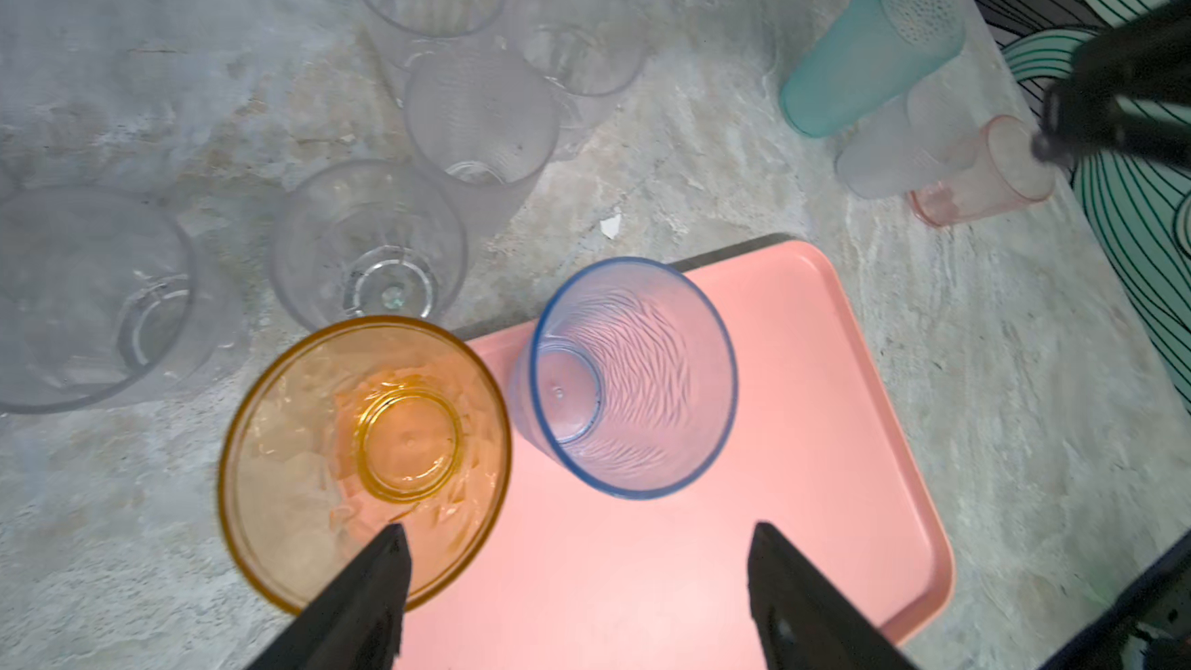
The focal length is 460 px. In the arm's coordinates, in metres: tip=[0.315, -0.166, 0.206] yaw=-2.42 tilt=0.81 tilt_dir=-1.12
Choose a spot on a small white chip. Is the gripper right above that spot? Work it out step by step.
Small white chip: pixel (611, 225)
Going straight down, the gripper lands at: (491, 466)
Error right in the image: about 0.080 m
Error up in the image: about 0.157 m
Image right, in the arm's axes = (cos(yaw), sin(yaw)) = (cos(-2.42), sin(-2.42)) = (-0.751, -0.661)
Image up, in the arm's axes = (-sin(yaw), cos(yaw)) = (0.661, -0.751)
Move = error right * image right + error up * image up = 0.080 * (-0.751, -0.661) + 0.157 * (0.661, -0.751) = (0.044, -0.171) m
Goal = tip + move = (0.315, -0.166) + (0.044, -0.171) = (0.359, -0.337) m
Distance to move = sqrt(0.044^2 + (-0.171)^2) = 0.177 m
Lined up (within 0.02 m)? 0.177 >= 0.02, so no
